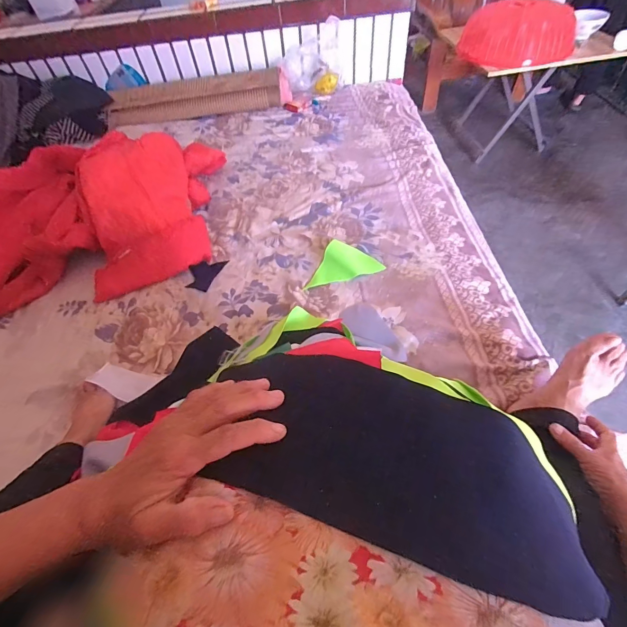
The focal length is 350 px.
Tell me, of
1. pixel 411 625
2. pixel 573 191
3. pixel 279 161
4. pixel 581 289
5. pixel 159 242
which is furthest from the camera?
pixel 573 191

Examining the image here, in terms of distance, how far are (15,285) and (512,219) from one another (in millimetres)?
1971

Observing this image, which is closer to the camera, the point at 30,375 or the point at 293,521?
the point at 293,521

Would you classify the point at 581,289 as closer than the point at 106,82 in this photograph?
No

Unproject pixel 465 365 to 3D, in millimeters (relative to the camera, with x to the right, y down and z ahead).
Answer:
(287, 98, 666)

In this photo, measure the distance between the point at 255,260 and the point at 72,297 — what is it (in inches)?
16.55

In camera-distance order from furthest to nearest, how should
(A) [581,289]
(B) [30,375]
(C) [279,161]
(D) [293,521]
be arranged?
(A) [581,289], (C) [279,161], (B) [30,375], (D) [293,521]

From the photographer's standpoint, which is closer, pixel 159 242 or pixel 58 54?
pixel 159 242

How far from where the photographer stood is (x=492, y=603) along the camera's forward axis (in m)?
0.195

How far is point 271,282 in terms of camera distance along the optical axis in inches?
32.10

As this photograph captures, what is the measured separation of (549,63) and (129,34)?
176.3 cm

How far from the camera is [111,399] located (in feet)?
2.098

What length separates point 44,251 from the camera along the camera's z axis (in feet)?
2.586

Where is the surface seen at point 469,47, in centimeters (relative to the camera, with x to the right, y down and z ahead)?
(71.3, -121.9, 161.7)

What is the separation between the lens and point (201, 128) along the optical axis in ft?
4.082

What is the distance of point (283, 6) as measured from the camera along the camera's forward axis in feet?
3.887

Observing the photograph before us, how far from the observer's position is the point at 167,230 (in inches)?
32.20

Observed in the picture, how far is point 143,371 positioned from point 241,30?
121.4 cm

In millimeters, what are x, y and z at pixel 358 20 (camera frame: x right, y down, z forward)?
(156, -1025, 1233)

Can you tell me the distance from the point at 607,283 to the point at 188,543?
1902 millimetres

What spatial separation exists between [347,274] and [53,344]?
0.641m

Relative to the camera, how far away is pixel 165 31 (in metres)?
1.179

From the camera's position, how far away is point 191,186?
3.192 feet
